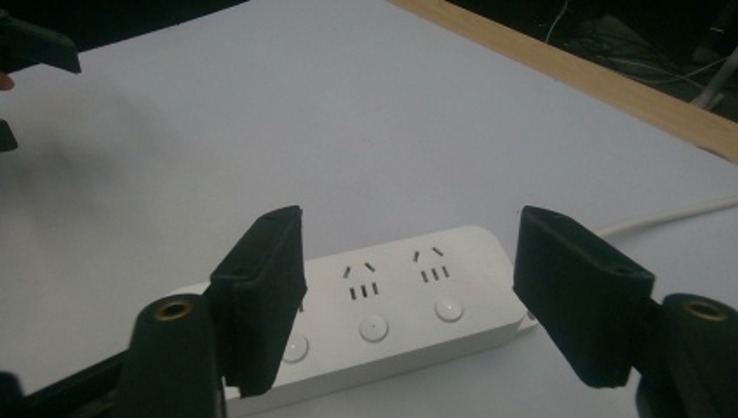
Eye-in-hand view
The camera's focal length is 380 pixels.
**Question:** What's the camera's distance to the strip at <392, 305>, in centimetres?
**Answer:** 20.4 centimetres.

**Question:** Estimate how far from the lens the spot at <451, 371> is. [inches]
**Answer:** 8.4 inches.

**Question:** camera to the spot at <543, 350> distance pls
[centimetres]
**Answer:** 21.9 centimetres.

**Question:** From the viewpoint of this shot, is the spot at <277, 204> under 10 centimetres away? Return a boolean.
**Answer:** False

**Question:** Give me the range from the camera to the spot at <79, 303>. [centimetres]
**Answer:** 24.1 centimetres.

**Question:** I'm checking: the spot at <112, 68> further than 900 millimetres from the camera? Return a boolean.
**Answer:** False

